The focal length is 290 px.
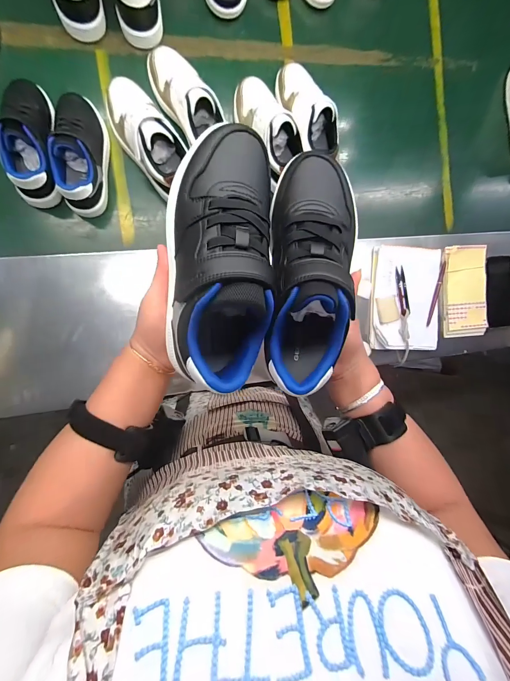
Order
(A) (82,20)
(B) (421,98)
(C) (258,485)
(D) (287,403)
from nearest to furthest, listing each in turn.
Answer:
1. (C) (258,485)
2. (D) (287,403)
3. (A) (82,20)
4. (B) (421,98)

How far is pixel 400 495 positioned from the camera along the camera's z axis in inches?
8.28

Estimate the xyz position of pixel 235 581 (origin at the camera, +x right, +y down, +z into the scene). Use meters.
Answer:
(-0.011, 0.131, 0.161)

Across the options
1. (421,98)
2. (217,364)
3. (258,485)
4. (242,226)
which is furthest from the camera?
(421,98)

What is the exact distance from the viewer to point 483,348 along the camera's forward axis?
665 mm

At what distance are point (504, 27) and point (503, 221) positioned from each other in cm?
44.3

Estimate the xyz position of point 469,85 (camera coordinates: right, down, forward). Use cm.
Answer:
(55.9, -66.4, 76.7)

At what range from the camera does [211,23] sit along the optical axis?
0.565m

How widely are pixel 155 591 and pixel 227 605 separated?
38 millimetres

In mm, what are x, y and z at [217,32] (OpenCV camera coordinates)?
(-73, -595, 569)

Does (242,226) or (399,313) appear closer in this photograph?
(242,226)

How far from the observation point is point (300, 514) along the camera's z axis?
18.8 cm

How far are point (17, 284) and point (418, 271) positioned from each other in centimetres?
75.2

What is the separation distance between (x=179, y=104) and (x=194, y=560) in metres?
0.597

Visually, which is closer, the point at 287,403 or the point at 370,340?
the point at 287,403

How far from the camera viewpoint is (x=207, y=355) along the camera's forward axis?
0.934ft

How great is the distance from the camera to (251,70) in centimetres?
56.9

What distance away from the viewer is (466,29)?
73.3 cm

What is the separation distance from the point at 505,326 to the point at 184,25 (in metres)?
0.926

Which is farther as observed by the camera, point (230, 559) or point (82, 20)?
point (82, 20)

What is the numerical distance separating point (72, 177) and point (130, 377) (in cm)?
42.8

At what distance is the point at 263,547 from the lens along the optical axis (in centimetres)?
17.2

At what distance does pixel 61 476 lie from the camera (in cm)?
26.5
